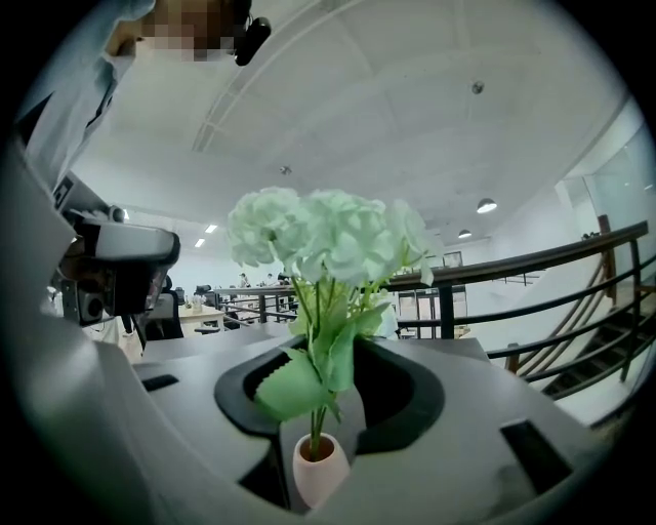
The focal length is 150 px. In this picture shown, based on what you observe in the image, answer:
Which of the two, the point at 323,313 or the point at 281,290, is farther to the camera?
the point at 281,290

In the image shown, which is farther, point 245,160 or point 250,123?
point 245,160

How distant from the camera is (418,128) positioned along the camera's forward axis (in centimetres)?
215.8

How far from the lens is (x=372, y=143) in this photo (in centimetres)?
260.8

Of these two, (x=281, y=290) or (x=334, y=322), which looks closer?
(x=334, y=322)

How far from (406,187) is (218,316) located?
5.038 meters

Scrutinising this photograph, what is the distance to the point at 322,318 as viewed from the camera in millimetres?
93

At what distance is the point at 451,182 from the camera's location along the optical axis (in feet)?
11.390

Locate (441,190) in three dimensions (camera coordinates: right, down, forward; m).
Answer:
(3.390, -2.117, 3.881)

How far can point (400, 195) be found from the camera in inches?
171.47

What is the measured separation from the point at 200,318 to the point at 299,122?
310.9 centimetres

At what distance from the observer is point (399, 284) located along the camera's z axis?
0.692 metres

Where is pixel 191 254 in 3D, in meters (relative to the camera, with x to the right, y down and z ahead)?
(-5.560, -0.194, 4.974)

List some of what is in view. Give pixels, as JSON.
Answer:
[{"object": "green leaf", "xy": [297, 384]}]

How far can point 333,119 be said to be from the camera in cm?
206.7

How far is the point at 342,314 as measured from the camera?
0.093m

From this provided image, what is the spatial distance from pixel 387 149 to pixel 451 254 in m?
5.524

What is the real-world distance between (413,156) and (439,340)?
386.0cm
